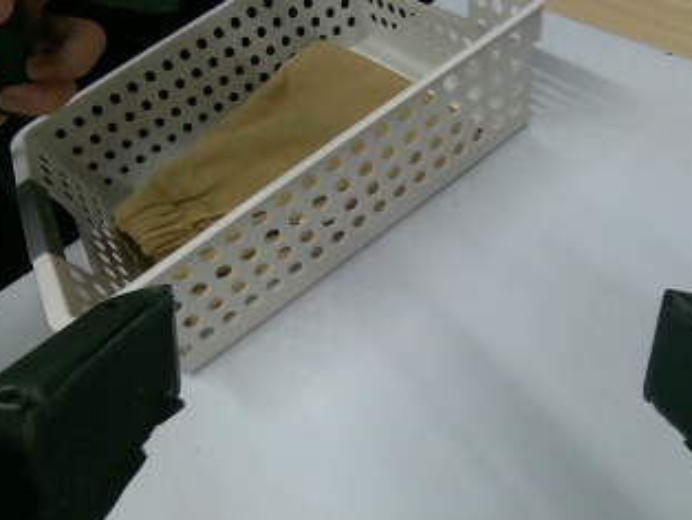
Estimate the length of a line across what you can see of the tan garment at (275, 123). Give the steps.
Physical size ~ 21.1 cm
Endpoints: (123, 231), (366, 59)
Size in the image = sqrt((366 - 123)**2 + (231 - 59)**2) = 298 px
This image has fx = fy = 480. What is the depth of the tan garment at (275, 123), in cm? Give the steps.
Depth = focal length * physical size / size in the image = 480 * 21.1 / 298 = 34.0 cm
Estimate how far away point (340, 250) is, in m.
0.281
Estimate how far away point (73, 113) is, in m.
0.332
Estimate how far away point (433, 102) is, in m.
0.248
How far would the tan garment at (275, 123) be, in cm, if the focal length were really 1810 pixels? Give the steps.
Depth = focal length * physical size / size in the image = 1810 * 21.1 / 298 = 128.2 cm
